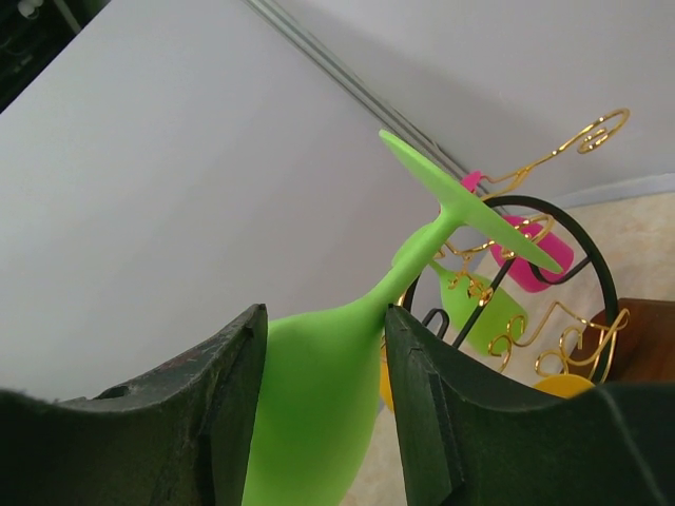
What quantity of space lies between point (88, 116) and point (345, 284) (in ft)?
2.004

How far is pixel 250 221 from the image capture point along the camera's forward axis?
86.2cm

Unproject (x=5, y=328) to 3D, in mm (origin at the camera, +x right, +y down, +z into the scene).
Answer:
(-612, 133, 754)

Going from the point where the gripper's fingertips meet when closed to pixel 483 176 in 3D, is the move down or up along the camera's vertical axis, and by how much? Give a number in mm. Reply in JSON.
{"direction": "up", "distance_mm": 122}

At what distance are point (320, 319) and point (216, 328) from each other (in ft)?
2.446

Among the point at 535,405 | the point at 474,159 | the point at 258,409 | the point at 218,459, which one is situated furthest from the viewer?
the point at 474,159

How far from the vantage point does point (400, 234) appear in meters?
0.942

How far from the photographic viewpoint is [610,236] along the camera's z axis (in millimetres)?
633

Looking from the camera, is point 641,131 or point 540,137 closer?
point 641,131

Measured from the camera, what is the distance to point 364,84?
0.905m

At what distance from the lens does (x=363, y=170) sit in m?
0.922

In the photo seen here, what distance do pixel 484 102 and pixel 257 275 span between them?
21.60 inches

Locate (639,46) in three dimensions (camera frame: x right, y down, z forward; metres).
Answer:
(0.365, -0.253, 0.493)

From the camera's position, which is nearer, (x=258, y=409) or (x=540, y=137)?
(x=258, y=409)

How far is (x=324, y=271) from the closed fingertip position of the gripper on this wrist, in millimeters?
750

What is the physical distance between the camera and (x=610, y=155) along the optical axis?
65.7 cm

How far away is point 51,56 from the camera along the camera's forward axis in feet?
7.948

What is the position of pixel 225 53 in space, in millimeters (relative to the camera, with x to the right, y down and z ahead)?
(-233, -422, 852)

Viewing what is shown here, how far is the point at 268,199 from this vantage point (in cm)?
87.2

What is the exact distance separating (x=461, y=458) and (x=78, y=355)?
89.6 cm

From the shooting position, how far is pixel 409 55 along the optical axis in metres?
0.751

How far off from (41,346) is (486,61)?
0.935 meters

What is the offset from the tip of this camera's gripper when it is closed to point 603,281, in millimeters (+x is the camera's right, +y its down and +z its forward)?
(305, 9, 314)

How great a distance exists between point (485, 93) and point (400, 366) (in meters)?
0.718

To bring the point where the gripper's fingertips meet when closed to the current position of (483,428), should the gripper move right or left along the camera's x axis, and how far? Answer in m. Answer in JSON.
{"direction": "right", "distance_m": 0.023}

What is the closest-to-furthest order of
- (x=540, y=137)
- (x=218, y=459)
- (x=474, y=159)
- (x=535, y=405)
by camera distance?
(x=535, y=405) → (x=218, y=459) → (x=540, y=137) → (x=474, y=159)

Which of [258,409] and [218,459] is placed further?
[258,409]
